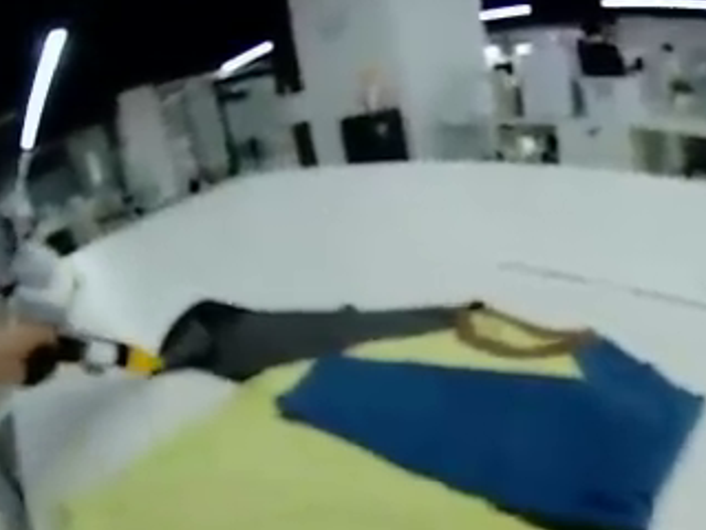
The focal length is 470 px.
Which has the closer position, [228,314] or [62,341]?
[62,341]

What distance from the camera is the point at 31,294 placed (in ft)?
1.273

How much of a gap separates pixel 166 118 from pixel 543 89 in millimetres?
4811

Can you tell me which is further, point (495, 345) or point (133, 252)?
point (133, 252)

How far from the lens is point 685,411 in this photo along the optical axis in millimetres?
248

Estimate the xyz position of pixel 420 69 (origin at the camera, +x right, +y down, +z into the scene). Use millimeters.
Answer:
(389, -1288, 2826)

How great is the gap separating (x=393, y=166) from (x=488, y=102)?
1.483 m

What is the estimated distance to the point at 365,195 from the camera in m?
1.105

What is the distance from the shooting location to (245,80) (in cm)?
588.0

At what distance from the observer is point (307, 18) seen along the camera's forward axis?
10.040ft

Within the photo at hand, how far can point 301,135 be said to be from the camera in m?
3.572

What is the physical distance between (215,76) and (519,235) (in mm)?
6071

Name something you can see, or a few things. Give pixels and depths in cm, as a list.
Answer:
- blue sleeve [495, 436]: 28.3 cm
- white pillar [387, 29]: 270.0 cm

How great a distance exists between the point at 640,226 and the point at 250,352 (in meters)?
0.576

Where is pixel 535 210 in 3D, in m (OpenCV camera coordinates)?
(0.307, -0.100, 0.753)

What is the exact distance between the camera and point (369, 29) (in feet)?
9.113

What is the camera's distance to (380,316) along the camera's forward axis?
0.486m

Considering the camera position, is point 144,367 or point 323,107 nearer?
point 144,367
